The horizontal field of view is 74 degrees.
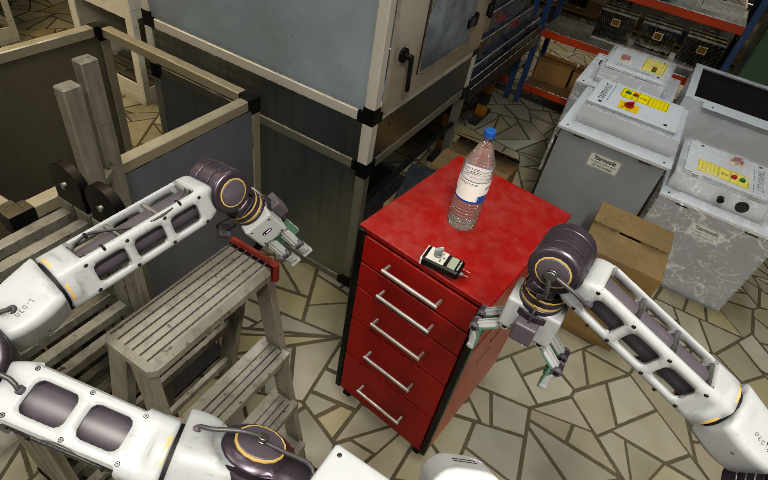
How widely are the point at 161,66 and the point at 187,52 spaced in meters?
0.223

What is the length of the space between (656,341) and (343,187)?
166.3 cm

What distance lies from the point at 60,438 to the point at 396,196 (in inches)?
70.44

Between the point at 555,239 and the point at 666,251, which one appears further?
the point at 666,251

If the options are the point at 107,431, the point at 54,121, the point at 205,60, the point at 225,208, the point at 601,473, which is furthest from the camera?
the point at 54,121

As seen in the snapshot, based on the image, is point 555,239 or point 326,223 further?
point 326,223

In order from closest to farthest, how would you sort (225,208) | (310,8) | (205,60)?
(225,208), (310,8), (205,60)

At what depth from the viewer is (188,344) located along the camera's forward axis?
100.3 centimetres

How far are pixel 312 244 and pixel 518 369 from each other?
1.123 metres

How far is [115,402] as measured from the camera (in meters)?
0.606

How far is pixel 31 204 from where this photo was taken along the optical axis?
1447 mm

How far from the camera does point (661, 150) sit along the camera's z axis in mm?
2550

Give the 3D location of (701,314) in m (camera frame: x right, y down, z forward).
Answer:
(1.699, 0.399, 2.754)

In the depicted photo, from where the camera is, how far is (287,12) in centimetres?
186.0

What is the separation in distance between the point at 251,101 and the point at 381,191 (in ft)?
3.836

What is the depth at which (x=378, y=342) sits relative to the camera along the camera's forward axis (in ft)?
5.576

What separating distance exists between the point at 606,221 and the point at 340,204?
48.26 inches

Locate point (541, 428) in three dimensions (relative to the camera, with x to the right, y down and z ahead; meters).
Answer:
(0.649, 0.777, 2.121)

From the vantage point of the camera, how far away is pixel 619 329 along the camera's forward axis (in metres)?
0.657

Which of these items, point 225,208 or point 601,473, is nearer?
point 225,208

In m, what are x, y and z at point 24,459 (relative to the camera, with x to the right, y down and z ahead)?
(-1.223, 0.746, 1.750)

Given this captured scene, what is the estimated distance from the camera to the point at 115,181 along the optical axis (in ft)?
5.068

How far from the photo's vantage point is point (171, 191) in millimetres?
794
